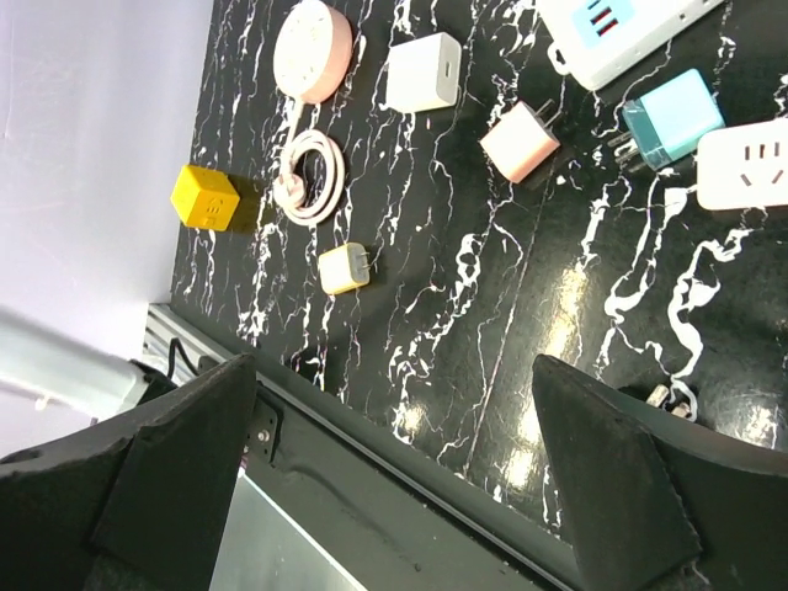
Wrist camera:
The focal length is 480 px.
Sorting objects by depth in ascending order, with depth measured from the camera, which comes first, the white adapter or the white socket block at (x=745, y=166)?
The white socket block.
If this photo were rotated 180 degrees, would the white adapter end up to the right or left of the teal plug at (x=671, y=117)?
Right.
Considering only the white adapter and the white socket block at (x=745, y=166), is the white socket block at (x=745, y=166) in the foreground or the background?
The foreground.
Moving a pointer rightward across the image, is the small yellow plug at (x=342, y=266) reached after the white socket block at (x=745, y=166)?
No.
To hold on to the white socket block at (x=745, y=166) for as long as possible while panning, which way should the camera go, left or right?
Right.
Should the photographer's focus distance for the teal plug at (x=671, y=117) be set nearer or farther compared with that for the small yellow plug at (x=342, y=266)?
Nearer.
